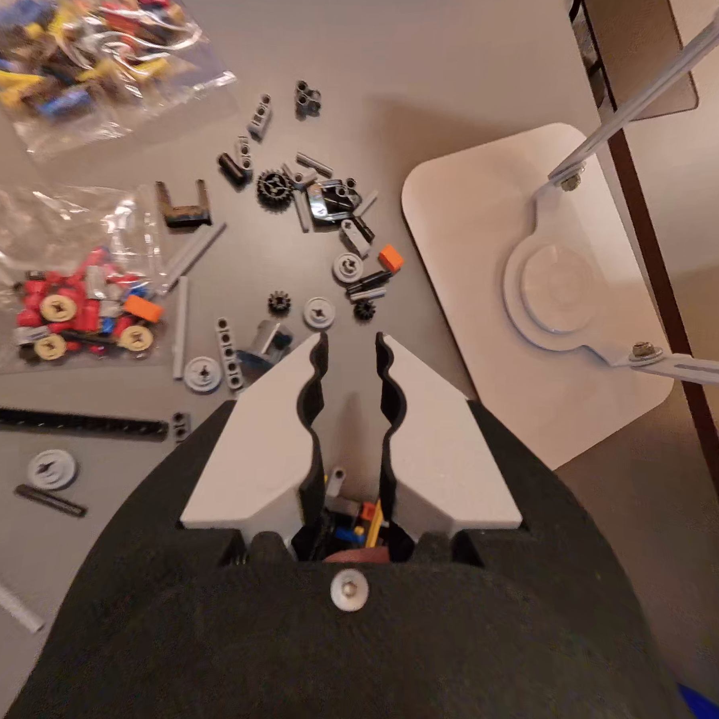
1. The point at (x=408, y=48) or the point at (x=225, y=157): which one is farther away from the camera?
point at (x=408, y=48)
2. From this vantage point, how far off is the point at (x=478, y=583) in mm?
50
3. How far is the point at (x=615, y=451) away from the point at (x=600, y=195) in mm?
194
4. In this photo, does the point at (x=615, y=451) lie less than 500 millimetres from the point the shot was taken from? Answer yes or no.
yes
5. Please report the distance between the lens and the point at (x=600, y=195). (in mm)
251
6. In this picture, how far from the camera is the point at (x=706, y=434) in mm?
268
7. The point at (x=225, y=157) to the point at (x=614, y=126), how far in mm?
206
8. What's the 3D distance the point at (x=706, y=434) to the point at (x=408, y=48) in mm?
372
